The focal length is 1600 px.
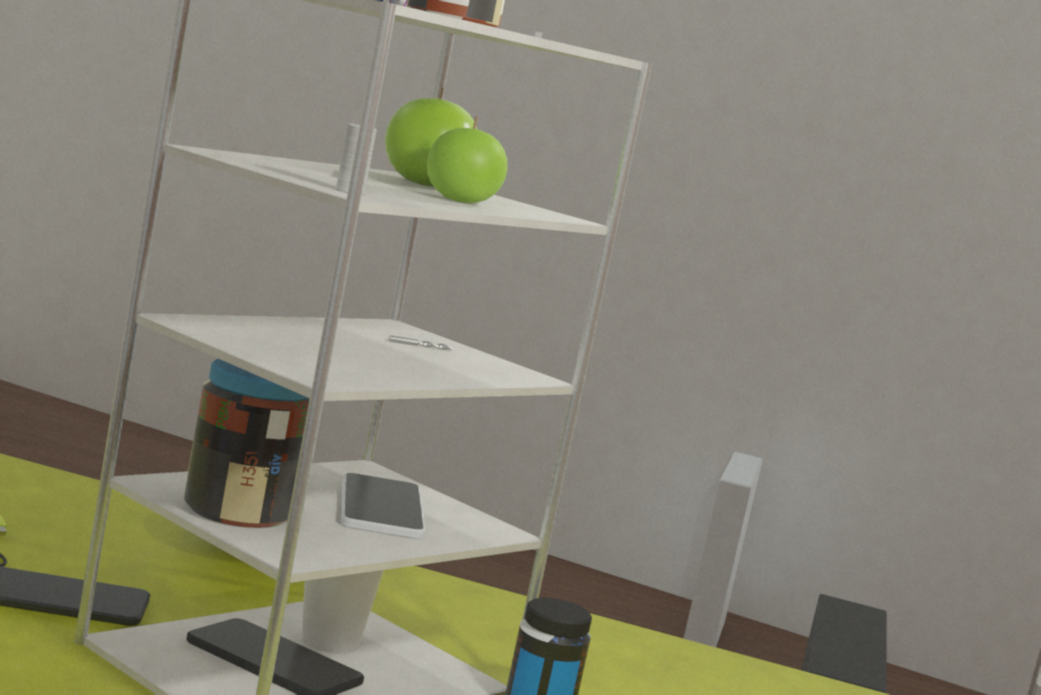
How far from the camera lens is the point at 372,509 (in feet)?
4.402

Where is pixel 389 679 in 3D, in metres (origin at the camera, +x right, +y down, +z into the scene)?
(-0.112, 0.285, 1.370)

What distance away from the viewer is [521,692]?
52.74 inches

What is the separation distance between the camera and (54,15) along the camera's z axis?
17.042ft

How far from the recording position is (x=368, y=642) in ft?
4.742

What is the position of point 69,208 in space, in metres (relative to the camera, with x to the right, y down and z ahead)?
(-1.479, -0.455, 5.236)

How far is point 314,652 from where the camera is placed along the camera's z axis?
4.512 ft

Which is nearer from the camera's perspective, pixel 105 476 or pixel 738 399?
pixel 105 476

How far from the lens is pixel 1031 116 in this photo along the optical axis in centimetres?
409.1

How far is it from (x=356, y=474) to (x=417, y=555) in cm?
18.6

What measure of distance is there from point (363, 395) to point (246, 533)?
0.524 feet

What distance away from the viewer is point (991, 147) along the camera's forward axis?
413.3 centimetres

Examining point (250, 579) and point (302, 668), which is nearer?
point (302, 668)

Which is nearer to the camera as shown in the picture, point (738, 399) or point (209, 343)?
point (209, 343)

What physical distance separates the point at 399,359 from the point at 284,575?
23.6 cm

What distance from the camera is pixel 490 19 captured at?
4.345 feet

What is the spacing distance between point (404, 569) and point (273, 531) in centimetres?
44.9
